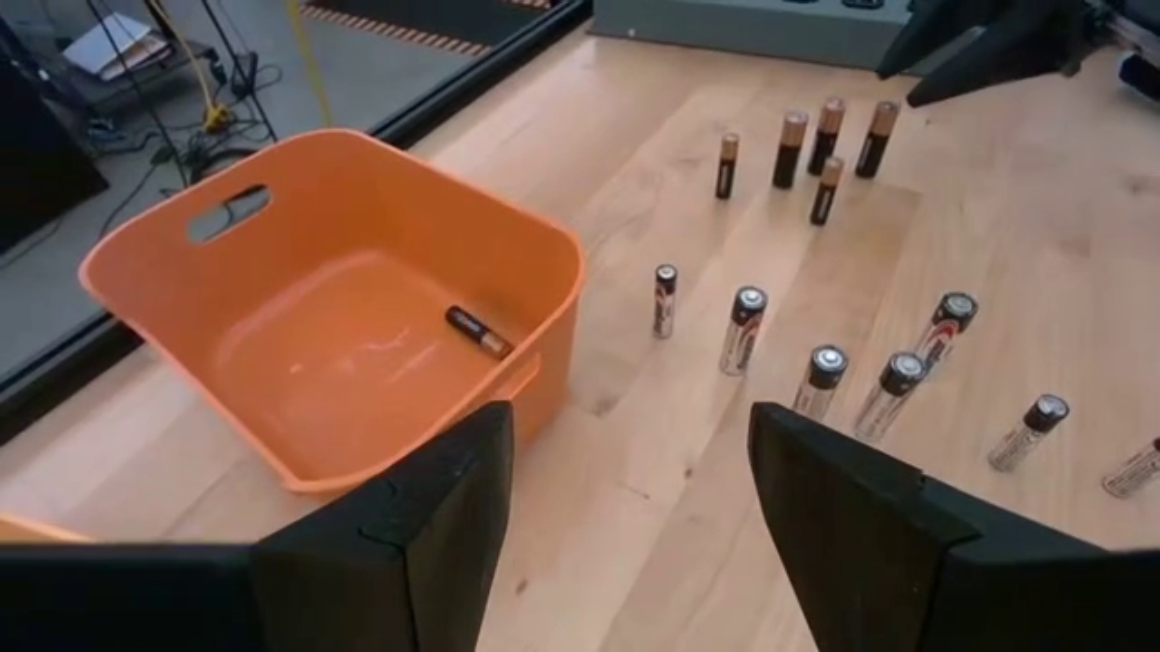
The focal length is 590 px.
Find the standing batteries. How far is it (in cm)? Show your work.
Pixel: (796, 147)
Endpoints: (781, 186), (798, 110)
Apparent size = √((798 - 781)² + (186 - 110)²) = 78 px
True size ≈ 4.8 cm
Depth = focal length · true size / apparent size = 590 · 4.8 / 78 = 36.3 cm
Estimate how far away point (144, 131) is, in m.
2.217
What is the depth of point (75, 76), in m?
2.148
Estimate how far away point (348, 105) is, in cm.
220.3
